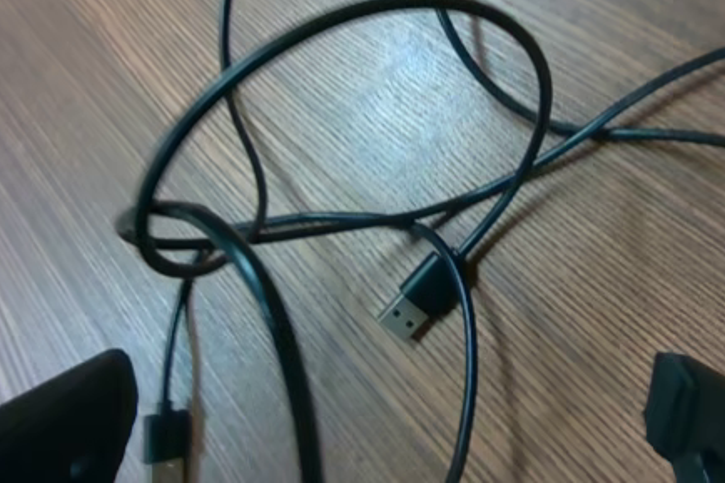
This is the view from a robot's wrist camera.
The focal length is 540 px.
Q1. Quick question, how long is the plug at (426, 298)?
A1. 29 mm

Q2. Tell me how wide the plug at (426, 298) is.
A2. 15 mm

Q3. Depth estimate for the plug at (426, 298), please.
A3. 174 mm

